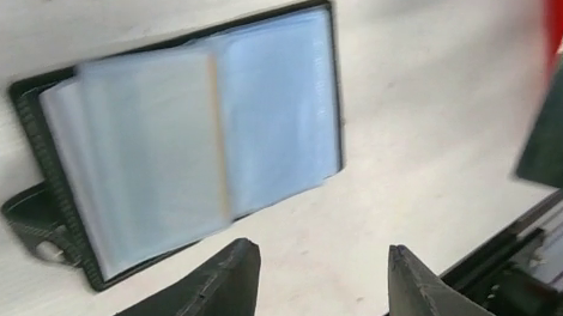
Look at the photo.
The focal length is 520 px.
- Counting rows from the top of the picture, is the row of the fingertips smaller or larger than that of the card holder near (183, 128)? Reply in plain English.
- The row number is larger for the fingertips.
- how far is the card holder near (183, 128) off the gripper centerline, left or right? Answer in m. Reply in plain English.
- Probably 0.07 m left.
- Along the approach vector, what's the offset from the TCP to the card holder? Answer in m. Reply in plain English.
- Roughly 0.09 m.
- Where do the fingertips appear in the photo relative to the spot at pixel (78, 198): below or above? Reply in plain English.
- The fingertips appear below the spot at pixel (78, 198) in the photo.
